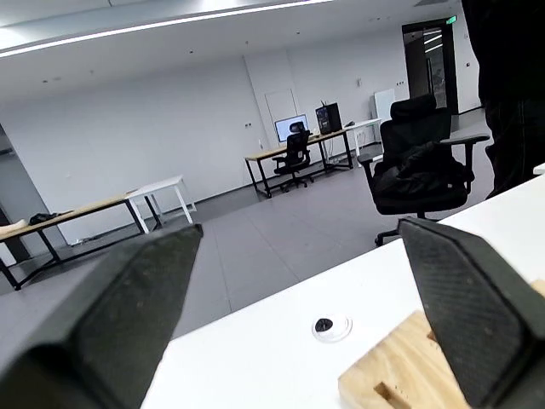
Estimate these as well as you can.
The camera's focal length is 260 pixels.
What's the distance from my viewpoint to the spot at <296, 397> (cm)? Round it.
About 30 cm.
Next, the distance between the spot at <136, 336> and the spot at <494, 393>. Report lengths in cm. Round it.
About 8 cm.
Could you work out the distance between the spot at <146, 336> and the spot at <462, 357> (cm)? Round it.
About 8 cm.
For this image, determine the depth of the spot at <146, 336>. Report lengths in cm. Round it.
About 6 cm.
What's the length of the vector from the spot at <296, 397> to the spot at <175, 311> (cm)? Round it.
About 29 cm.
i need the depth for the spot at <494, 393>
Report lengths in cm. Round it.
About 5 cm.
